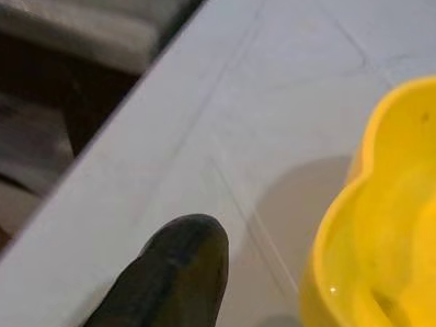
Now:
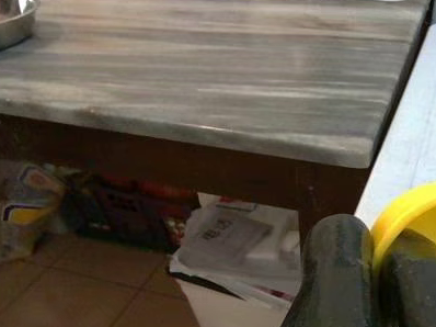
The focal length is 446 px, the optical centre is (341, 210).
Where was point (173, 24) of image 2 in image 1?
out of view
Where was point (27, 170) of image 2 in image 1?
out of view
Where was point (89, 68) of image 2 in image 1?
out of view
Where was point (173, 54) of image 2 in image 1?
out of view
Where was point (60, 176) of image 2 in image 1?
out of view
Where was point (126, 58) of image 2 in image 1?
out of view
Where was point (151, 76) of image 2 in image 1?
out of view
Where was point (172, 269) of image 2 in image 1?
out of view
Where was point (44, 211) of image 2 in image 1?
out of view
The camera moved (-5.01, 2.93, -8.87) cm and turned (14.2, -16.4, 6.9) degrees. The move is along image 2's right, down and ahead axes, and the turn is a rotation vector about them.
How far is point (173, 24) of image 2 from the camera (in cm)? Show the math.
In image 1: out of view, so can't triangulate
Estimated depth ≈ 51.5 cm
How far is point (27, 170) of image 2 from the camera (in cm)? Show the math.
In image 1: out of view, so can't triangulate
Estimated depth ≈ 108.1 cm
